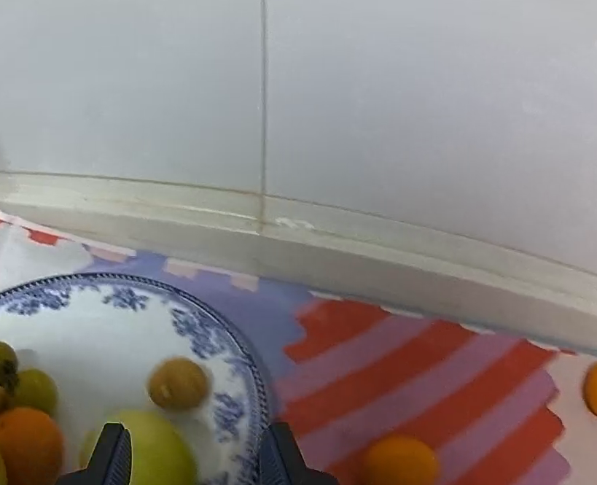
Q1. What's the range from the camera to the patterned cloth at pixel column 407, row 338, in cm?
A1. 26.4 centimetres

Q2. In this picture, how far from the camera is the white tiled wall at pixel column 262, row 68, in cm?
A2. 23.0 centimetres

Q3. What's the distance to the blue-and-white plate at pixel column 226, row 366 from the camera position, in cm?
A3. 22.5 centimetres

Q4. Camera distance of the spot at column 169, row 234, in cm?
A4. 28.4 centimetres

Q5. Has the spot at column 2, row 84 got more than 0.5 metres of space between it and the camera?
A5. no

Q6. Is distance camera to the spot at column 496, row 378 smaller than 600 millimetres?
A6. yes

